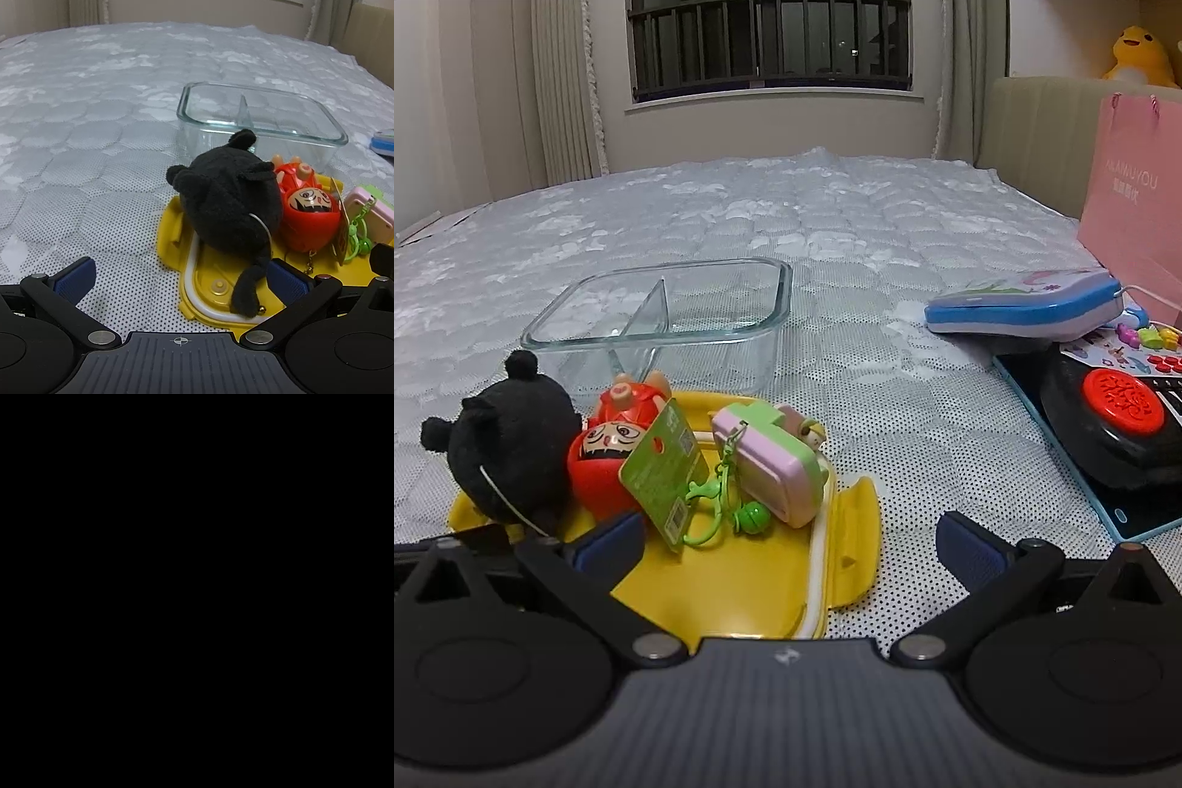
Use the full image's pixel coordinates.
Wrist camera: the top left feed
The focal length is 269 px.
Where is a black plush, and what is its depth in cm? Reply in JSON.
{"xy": [228, 205], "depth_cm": 15.6}
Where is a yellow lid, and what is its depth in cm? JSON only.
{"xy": [212, 292], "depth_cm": 17.5}
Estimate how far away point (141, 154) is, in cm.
29.8
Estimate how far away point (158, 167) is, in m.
0.283
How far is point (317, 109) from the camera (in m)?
0.316
